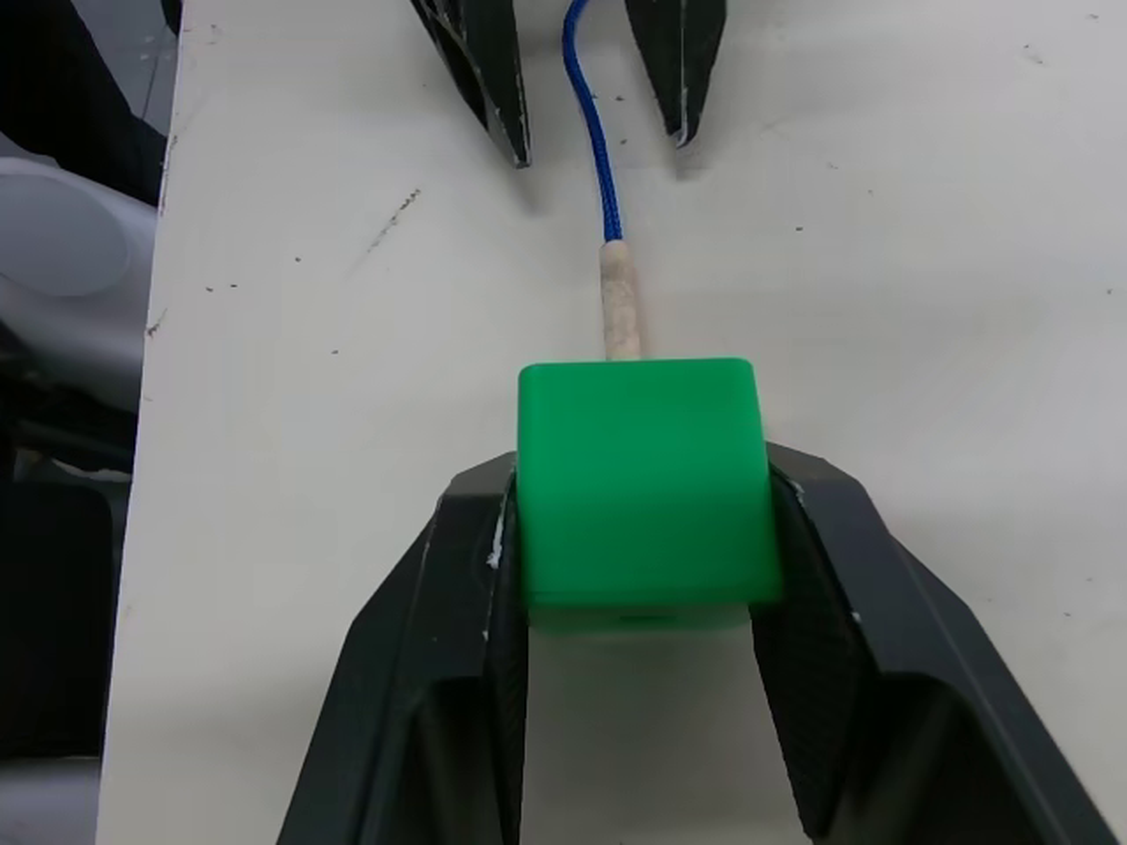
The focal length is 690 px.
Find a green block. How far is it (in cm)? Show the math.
Position in the image: (643, 484)
Edges: (517, 497), (768, 478)
Apparent size = sqrt((768 - 517)**2 + (497 - 478)**2) = 252 px
Actual size ~ 2.8 cm
Distance = focal length * actual size / apparent size = 690 * 2.8 / 252 = 7.7 cm
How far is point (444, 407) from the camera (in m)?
0.109
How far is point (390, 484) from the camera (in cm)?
10.5
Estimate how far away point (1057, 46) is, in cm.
13.5
